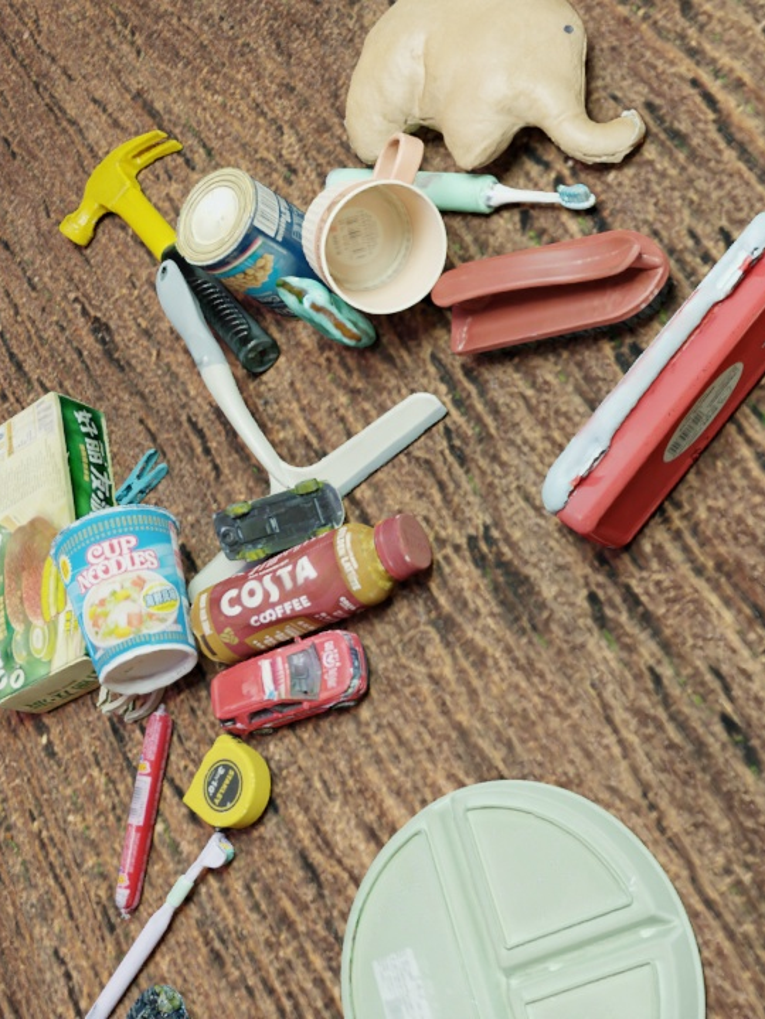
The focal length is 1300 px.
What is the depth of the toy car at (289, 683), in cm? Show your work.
Edge pixels: (212, 708), (367, 659)
Actual size across the view ~ 10.9 cm
Size in pixels = sqrt((367 - 212)**2 + (708 - 659)**2) = 163 px
Depth = focal length * actual size / size in pixels = 1300 * 10.9 / 163 = 86.9 cm
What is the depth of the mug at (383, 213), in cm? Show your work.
Edge pixels: (394, 134), (394, 313)
Actual size across the view ~ 12.1 cm
Size in pixels = 313 - 134 = 179 px
Depth = focal length * actual size / size in pixels = 1300 * 12.1 / 179 = 87.9 cm
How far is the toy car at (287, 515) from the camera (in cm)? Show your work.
Edge pixels: (218, 542), (342, 500)
Actual size across the view ~ 9.1 cm
Size in pixels = sqrt((342 - 218)**2 + (542 - 500)**2) = 131 px
Depth = focal length * actual size / size in pixels = 1300 * 9.1 / 131 = 90.3 cm
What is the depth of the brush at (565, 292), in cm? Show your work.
Edge pixels: (434, 303), (665, 253)
Actual size across the view ~ 14.6 cm
Size in pixels = sqrt((665 - 434)**2 + (303 - 253)**2) = 236 px
Depth = focal length * actual size / size in pixels = 1300 * 14.6 / 236 = 80.4 cm
